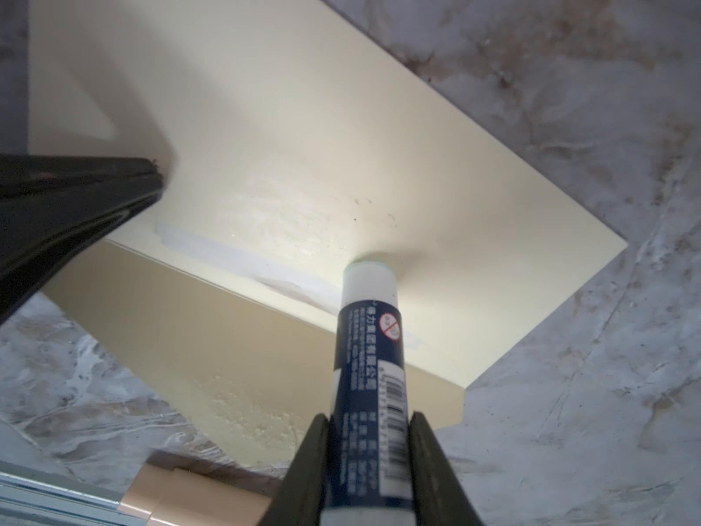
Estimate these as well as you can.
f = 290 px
1. The point at (687, 75) and the point at (172, 423): distance?
(A) 19.5 cm
(B) 43.6 cm
(C) 29.2 cm
(D) 65.2 cm
C
2. Please report the distance between the lens and the point at (172, 423).
(A) 19.6 cm
(B) 10.1 cm
A
3. What's the distance to the point at (490, 455) from the camera position?
(A) 21.7 cm
(B) 7.8 cm
(C) 15.4 cm
(D) 10.9 cm
A
4. I want to know how far the point at (124, 410) is from the camera.
(A) 18.8 cm
(B) 37.9 cm
(C) 76.2 cm
A
5. depth of the point at (551, 321)
(A) 14.7 cm
(B) 28.8 cm
(C) 56.4 cm
(D) 7.5 cm
A
6. How far is the point at (551, 321) to the point at (283, 85)?
(A) 10.0 cm
(B) 25.3 cm
(C) 40.2 cm
(D) 15.9 cm
D
